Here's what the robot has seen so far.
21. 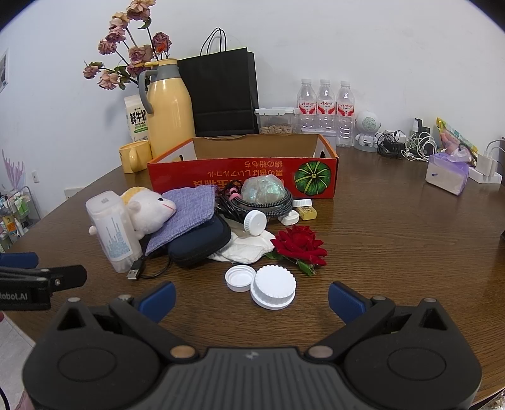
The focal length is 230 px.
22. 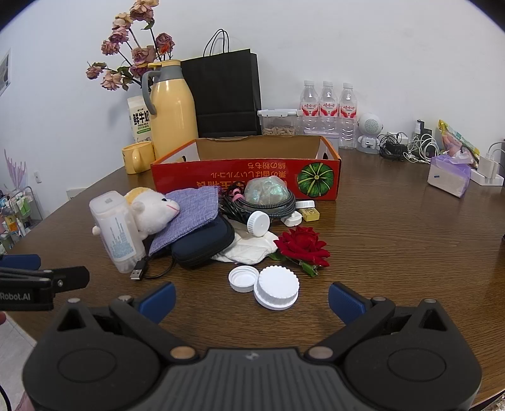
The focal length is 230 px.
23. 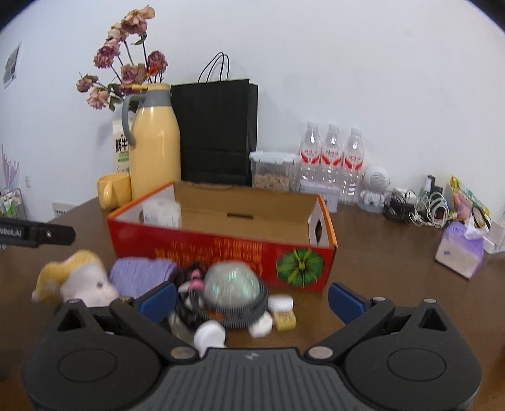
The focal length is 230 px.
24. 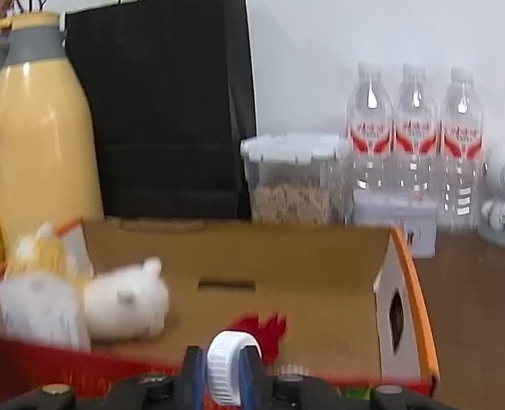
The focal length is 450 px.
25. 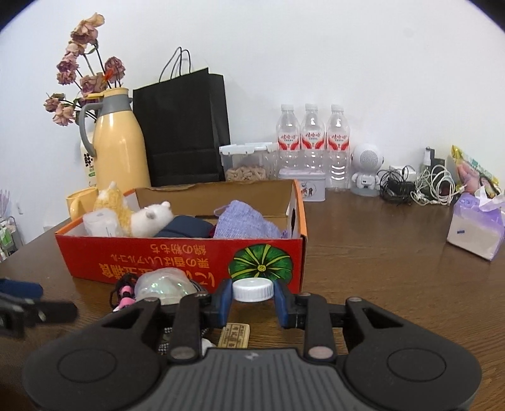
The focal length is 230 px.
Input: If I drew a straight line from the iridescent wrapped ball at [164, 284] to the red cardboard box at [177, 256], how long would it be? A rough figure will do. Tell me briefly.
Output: Somewhere around 5 centimetres.
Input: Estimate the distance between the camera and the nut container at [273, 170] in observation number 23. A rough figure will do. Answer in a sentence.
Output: It's 58 centimetres away.
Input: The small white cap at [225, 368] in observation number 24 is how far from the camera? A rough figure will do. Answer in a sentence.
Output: That's 13 centimetres.
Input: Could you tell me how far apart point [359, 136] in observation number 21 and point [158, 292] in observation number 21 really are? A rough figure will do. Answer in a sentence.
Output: My estimate is 78 centimetres.
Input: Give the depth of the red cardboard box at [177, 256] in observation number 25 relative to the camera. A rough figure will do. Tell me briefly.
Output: 22 centimetres or so.
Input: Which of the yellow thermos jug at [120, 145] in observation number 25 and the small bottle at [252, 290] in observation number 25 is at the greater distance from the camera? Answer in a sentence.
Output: That's the yellow thermos jug.
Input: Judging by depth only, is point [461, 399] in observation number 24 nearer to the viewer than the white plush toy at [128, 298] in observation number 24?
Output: Yes.
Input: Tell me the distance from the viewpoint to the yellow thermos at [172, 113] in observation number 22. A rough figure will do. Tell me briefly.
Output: 56 centimetres or so.
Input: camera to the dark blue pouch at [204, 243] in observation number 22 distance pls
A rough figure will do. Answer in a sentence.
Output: It's about 24 centimetres away.
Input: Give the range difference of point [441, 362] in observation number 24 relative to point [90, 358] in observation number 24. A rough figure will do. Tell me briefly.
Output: Looks like 9 centimetres.
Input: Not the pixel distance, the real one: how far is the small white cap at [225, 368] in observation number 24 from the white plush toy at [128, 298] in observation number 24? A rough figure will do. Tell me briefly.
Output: About 22 centimetres apart.
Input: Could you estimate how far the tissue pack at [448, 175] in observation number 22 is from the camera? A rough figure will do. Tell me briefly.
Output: Somewhere near 39 centimetres.
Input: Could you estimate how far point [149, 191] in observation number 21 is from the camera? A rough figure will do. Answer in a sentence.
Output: It's roughly 29 centimetres from the lens.
